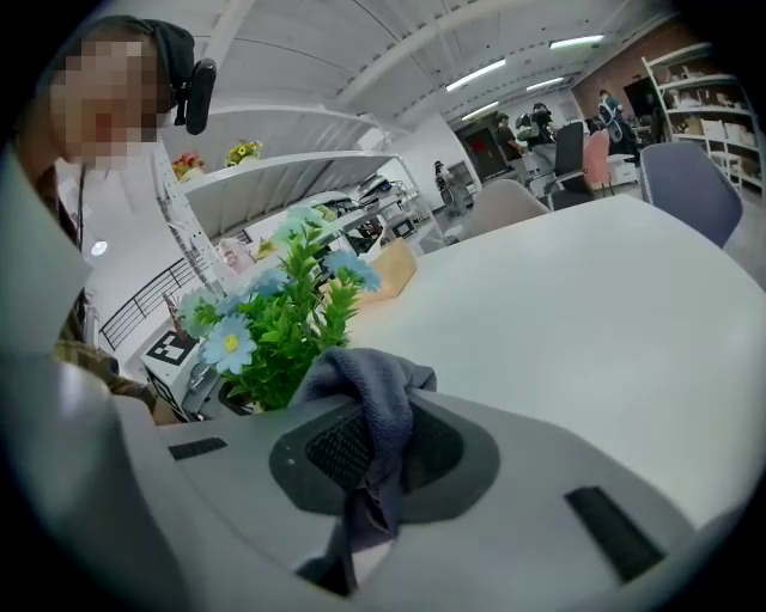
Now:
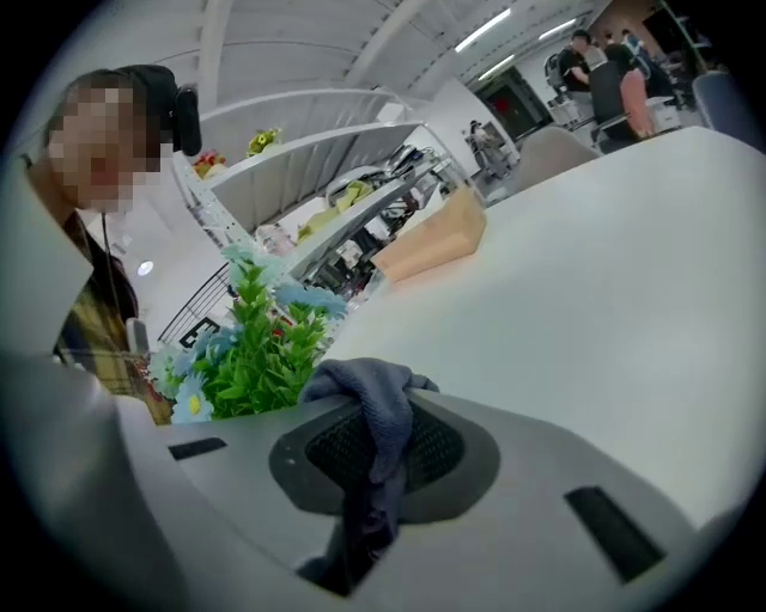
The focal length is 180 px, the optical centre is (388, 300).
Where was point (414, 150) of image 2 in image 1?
[384, 181]
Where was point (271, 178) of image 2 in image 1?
[242, 189]
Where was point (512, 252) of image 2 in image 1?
[420, 302]
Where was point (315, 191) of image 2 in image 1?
[283, 205]
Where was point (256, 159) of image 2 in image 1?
[232, 171]
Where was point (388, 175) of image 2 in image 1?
[354, 203]
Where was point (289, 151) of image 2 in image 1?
[264, 167]
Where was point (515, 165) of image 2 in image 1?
[474, 206]
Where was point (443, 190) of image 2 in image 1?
[405, 222]
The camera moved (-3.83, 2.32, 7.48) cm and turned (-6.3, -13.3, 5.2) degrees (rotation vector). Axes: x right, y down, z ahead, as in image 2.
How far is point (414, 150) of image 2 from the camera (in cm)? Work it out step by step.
Match in image 1: (384, 181)
Lens distortion: too large to triangulate
Depth ≈ 122.1 cm
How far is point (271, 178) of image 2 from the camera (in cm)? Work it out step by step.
Match in image 1: (242, 189)
Lens distortion: too large to triangulate
Depth ≈ 69.6 cm
